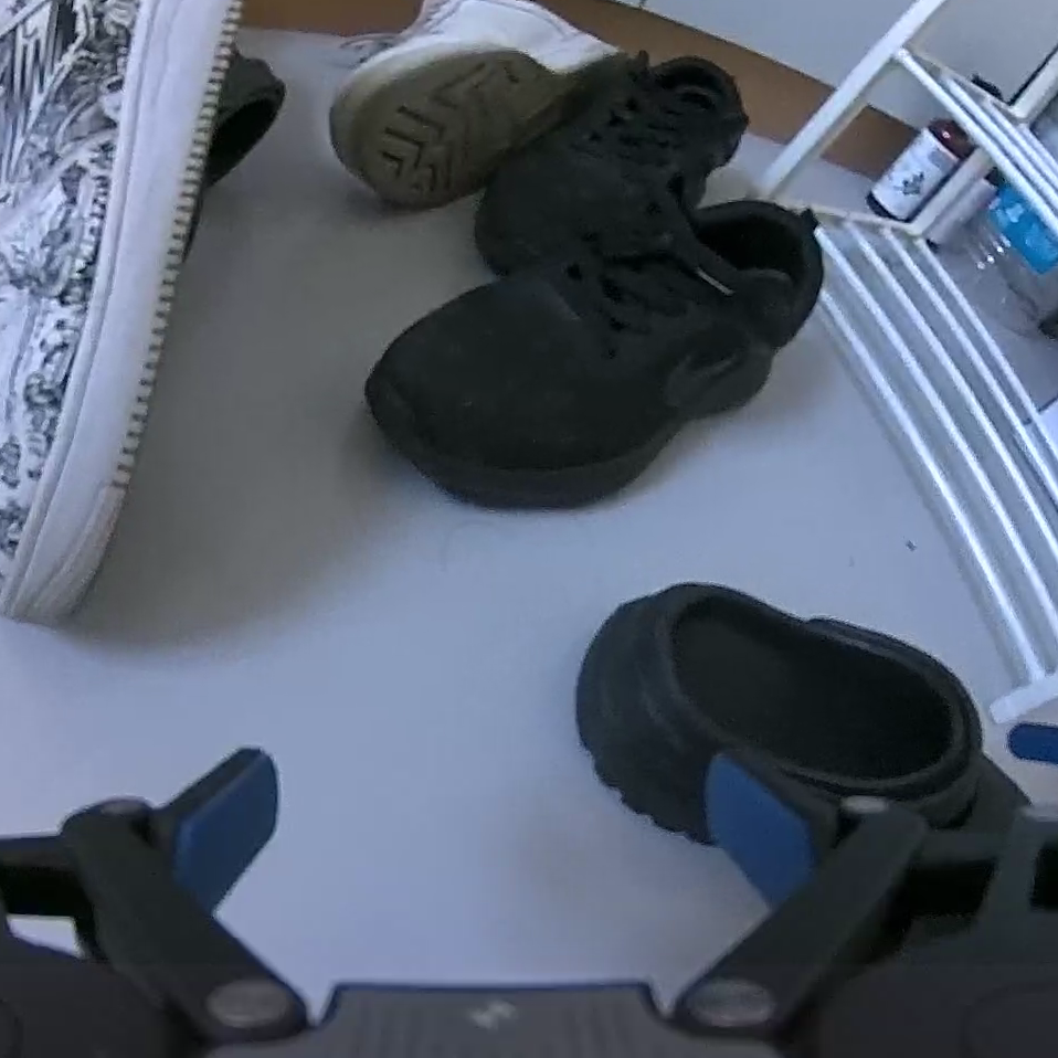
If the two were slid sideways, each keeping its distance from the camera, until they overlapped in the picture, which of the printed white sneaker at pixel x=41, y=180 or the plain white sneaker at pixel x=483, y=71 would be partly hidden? the plain white sneaker
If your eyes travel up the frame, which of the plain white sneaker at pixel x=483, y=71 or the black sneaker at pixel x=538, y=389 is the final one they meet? the plain white sneaker
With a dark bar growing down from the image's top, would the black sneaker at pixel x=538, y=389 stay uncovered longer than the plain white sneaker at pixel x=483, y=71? yes
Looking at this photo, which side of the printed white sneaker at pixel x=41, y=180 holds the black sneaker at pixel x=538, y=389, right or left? right
